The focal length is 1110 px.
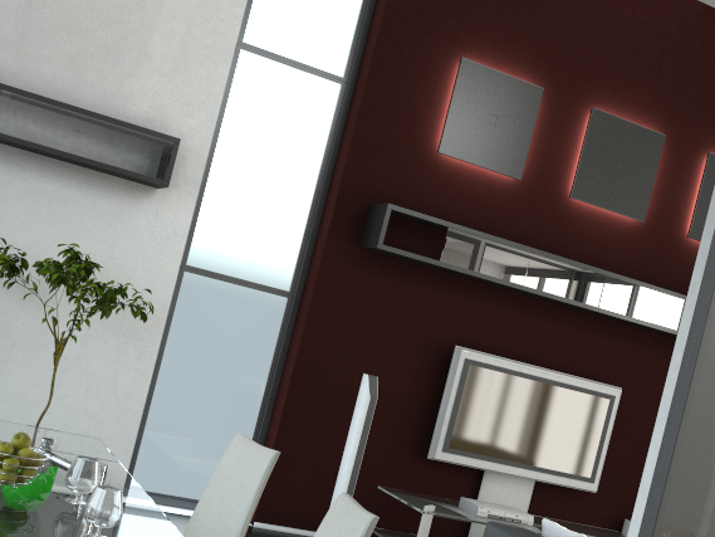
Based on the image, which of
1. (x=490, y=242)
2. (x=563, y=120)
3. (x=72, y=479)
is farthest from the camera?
(x=563, y=120)

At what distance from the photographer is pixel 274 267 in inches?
298

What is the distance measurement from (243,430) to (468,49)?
304 centimetres

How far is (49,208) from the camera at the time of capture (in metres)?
6.82

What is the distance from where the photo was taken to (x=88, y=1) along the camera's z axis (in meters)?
6.87

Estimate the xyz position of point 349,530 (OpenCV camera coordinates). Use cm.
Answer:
(-2, 69, 293)

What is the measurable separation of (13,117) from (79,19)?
31.7 inches

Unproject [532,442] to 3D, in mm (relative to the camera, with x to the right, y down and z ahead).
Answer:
(1253, 1244, 7891)

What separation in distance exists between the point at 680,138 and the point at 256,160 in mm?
3296

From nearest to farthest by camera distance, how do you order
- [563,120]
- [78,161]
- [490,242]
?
[78,161]
[490,242]
[563,120]

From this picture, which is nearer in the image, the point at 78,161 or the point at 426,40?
the point at 78,161

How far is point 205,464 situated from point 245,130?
2.24 meters

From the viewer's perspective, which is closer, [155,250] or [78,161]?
[78,161]

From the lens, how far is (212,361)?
7440 mm

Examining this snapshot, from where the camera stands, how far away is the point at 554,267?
7780mm

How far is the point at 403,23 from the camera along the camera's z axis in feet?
25.0

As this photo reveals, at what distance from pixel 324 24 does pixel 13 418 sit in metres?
3.26

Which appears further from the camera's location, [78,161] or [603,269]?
[603,269]

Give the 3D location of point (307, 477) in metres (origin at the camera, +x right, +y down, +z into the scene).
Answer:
(-0.34, 1.41, 7.49)

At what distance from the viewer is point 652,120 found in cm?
838

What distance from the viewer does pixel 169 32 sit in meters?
7.04

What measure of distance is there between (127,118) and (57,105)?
54 centimetres

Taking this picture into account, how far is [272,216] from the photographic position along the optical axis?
755 centimetres
